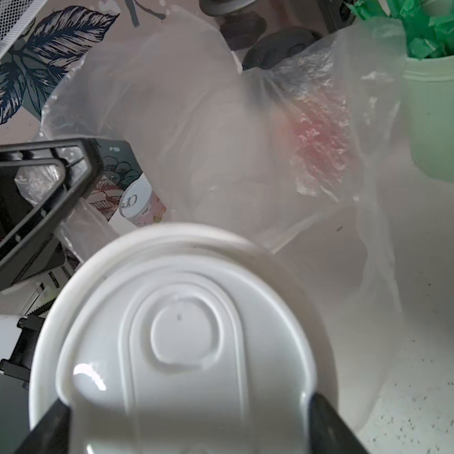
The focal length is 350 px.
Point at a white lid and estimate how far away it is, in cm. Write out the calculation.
Pixel: (187, 371)
Edge pixels: (34, 376), (333, 376)
Span in pixels = 333 − 34 = 299 px
Physical span ≈ 8.0 cm
Distance = focal length × physical span / span in pixels = 350 × 8.0 / 299 = 9.4 cm
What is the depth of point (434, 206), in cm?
36.8
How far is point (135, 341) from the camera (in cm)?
9.1
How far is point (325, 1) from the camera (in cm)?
46.9
